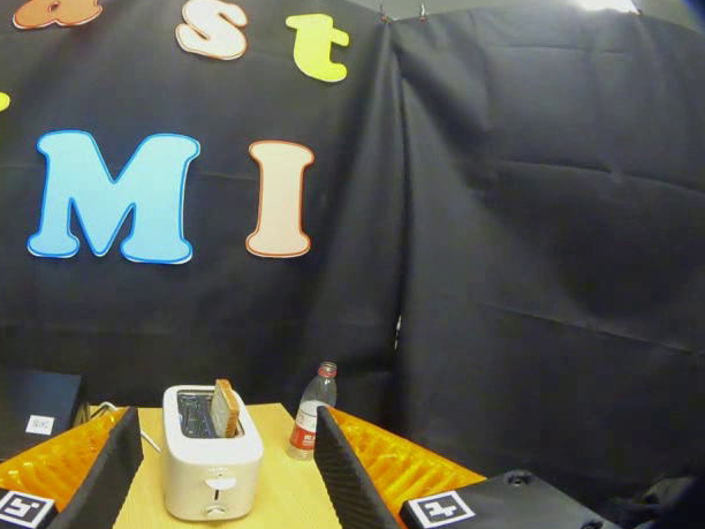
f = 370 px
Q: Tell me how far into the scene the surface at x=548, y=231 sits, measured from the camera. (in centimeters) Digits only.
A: 77.5
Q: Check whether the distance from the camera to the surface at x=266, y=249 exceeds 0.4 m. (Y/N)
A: Y
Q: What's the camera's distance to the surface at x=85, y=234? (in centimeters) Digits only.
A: 63.6
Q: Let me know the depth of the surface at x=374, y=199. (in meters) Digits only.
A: 1.030
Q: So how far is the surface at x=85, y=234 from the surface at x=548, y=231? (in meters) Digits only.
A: 1.039
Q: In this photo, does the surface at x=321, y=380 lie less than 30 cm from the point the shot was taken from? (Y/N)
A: N
